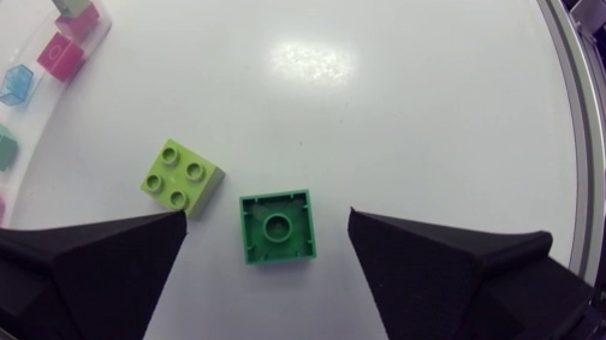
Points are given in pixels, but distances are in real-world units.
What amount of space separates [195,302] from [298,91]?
13.6 cm

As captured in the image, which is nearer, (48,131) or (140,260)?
(140,260)

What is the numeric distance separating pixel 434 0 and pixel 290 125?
0.173 metres

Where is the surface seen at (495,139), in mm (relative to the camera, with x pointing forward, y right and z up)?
(159, 140, 17)

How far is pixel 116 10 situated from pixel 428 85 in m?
0.262

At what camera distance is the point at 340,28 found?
0.554 feet

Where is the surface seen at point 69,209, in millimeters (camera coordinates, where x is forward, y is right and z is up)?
(134, -157, -32)

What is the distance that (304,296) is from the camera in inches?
5.32

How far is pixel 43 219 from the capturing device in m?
0.130

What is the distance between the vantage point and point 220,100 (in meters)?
0.154

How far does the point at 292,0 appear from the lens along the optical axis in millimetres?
172

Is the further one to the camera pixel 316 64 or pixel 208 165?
pixel 316 64

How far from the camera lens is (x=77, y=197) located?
136 millimetres

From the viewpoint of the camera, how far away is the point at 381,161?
0.152 meters

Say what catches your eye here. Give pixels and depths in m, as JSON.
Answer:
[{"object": "dark green brick", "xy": [278, 227], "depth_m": 0.125}, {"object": "lime brick", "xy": [183, 177], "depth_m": 0.125}]

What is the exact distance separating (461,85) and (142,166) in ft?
0.720

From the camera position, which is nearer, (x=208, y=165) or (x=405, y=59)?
(x=208, y=165)

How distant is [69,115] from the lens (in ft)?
0.480
